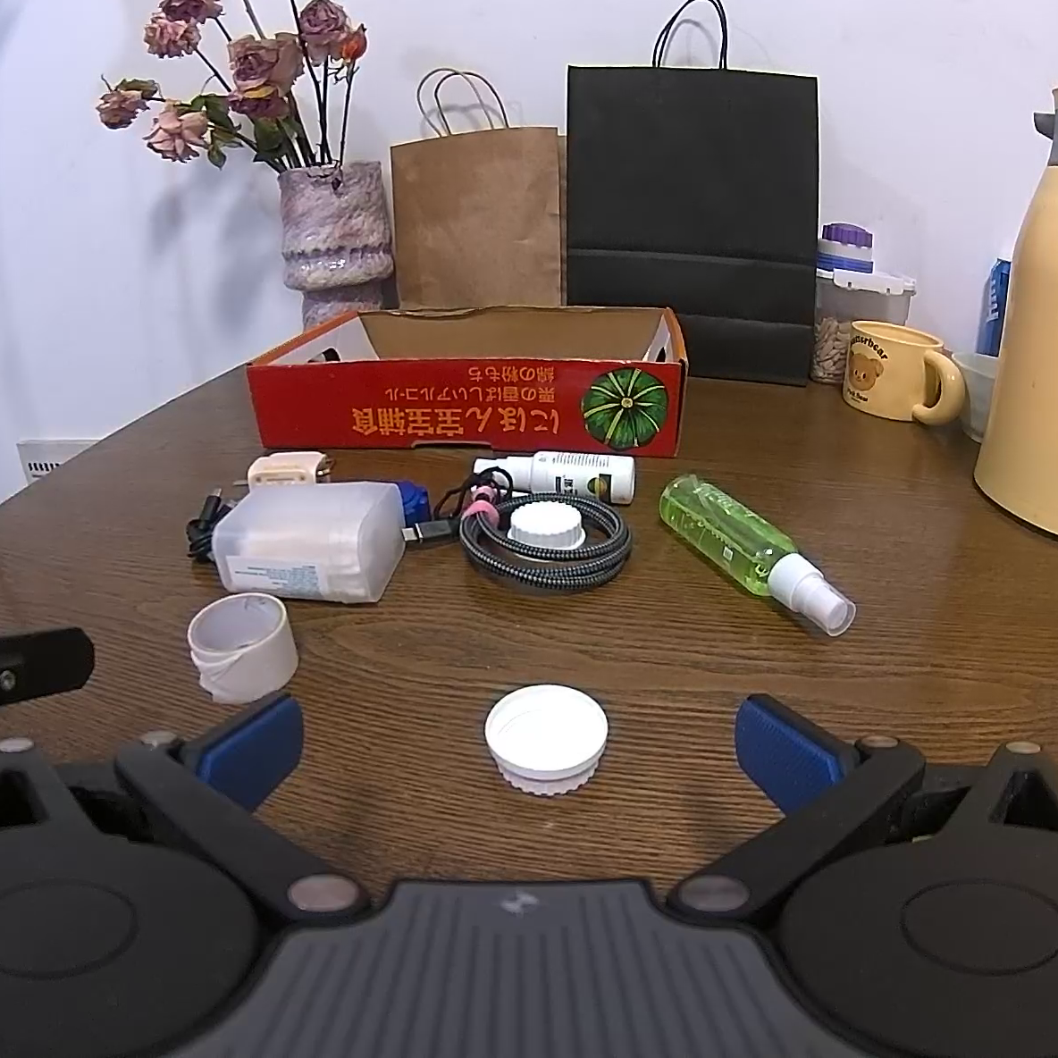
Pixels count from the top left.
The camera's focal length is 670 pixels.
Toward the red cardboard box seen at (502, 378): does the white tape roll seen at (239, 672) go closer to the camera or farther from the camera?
Farther.

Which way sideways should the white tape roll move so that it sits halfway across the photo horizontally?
Right.

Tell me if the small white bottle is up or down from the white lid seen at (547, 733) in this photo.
Up.

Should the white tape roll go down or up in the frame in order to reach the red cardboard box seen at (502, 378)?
Up.

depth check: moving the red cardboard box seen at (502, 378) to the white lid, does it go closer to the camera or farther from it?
Closer.

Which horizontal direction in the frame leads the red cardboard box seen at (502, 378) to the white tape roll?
Left.

